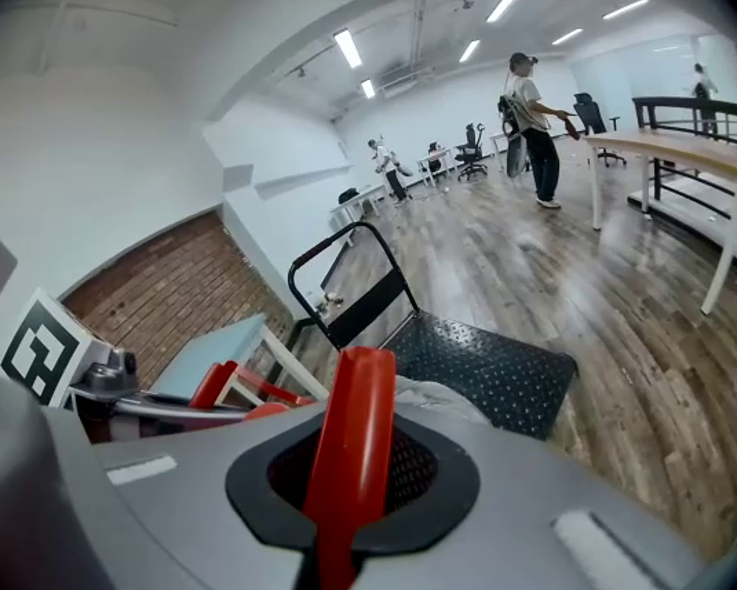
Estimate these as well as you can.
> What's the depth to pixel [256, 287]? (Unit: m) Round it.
Close to 1.7 metres.
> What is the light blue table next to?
The light blue table is next to the brick wall.
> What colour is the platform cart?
The platform cart is black.
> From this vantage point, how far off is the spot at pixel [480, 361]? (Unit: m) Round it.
Its depth is about 0.8 metres.
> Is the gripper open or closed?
It looks closed.
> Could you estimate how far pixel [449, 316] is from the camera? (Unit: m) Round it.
1.3 metres, roughly.
